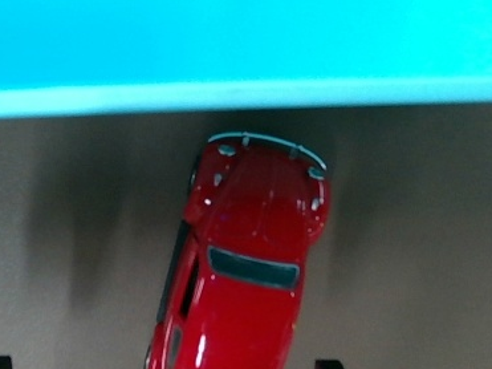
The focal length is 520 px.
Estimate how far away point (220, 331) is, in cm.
16.2
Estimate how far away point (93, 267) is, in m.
0.197
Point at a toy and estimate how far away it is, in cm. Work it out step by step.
Pixel: (256, 211)
Opposite edges: (170, 268), (298, 305)
Size in the image = sqrt((298 - 170)**2 + (305 - 268)**2) = 133 px
True size ~ 4.5 cm
Distance = focal length * true size / size in the image = 520 * 4.5 / 133 = 17.6 cm
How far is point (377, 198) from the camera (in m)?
0.201
